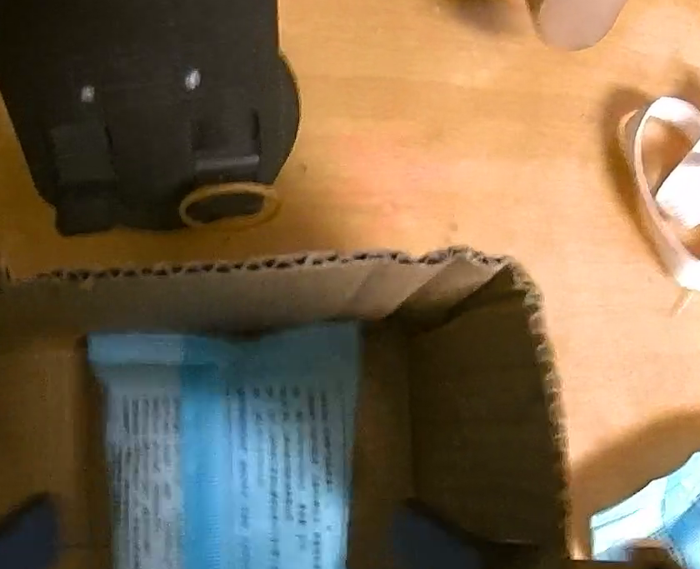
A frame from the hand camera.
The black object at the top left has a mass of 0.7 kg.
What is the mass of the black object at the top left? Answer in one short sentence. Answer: The black object has a mass of 0.7 kg.
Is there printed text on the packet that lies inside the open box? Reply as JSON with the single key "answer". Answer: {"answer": "yes"}
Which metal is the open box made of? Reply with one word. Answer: Cardboard
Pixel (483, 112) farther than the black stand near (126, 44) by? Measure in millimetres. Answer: Something like 101 mm.
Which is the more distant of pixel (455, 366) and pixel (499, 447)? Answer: Pixel (455, 366) is further away.
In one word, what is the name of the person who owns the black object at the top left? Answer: Unknown
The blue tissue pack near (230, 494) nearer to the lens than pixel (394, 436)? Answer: yep
